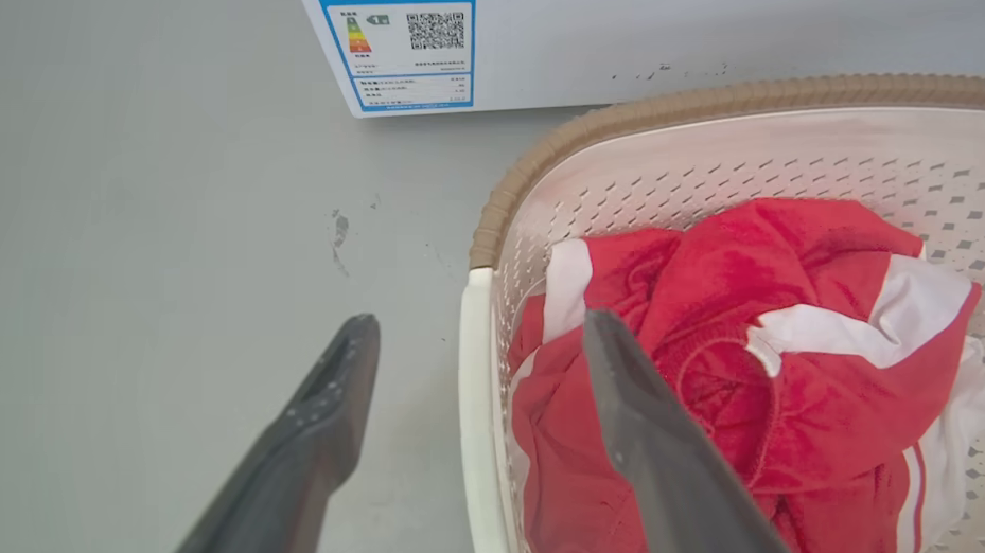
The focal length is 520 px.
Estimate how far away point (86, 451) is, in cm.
33.4
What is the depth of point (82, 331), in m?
0.354
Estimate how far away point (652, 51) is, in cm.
29.2
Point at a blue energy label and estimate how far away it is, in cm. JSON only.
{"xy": [393, 37], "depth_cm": 26.7}
